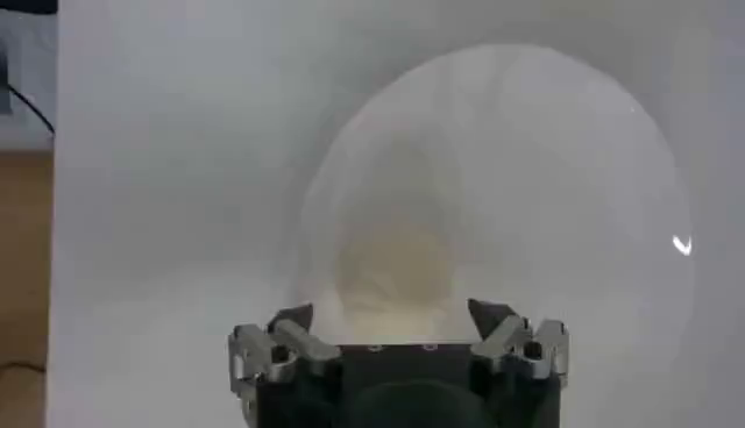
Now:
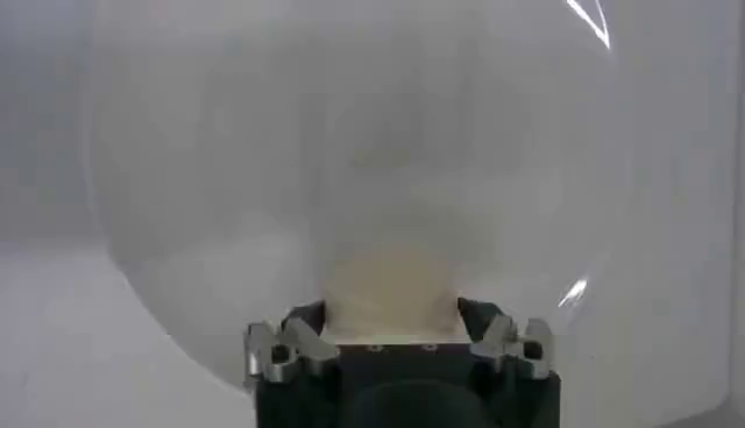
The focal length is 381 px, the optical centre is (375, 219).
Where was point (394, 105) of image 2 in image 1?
[507, 240]
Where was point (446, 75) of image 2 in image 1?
[549, 220]
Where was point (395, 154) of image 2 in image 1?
[502, 278]
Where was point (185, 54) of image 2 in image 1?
[368, 193]
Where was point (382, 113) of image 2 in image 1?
[497, 246]
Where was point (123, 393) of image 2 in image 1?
out of view
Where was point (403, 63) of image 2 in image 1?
[519, 209]
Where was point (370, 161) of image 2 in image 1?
[483, 282]
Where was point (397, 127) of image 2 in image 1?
[507, 257]
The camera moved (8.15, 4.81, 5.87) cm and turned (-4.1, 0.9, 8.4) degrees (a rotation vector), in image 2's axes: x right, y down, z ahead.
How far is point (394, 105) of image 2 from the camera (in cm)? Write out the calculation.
Match in image 1: (507, 240)
Lens distortion: small
Corrected for the turn = (507, 240) rotated by (4.1, -0.9, -8.4) degrees = (500, 194)
Shift in x = 500 - 394 = 106 px
Pixels from centre = 500 - 375 = 125 px
Depth = (focal length * move right - pixels from centre * move ahead) / shift = (381 * 8.15 - 125 * 5.87) / 106 = (3105.15 - 733.75) / 106 = 2371.4 / 106 = 22.4 cm
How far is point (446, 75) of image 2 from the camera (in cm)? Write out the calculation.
Match in image 1: (549, 220)
Lens distortion: small
Corrected for the turn = (549, 220) rotated by (4.1, -0.9, -8.4) degrees = (539, 168)
Shift in x = 539 - 446 = 93 px
Pixels from centre = 539 - 375 = 164 px
Depth = (focal length * move right - pixels from centre * move ahead) / shift = (381 * 8.15 - 164 * 5.87) / 93 = (3105.15 - 962.68) / 93 = 2142.47 / 93 = 23.0 cm
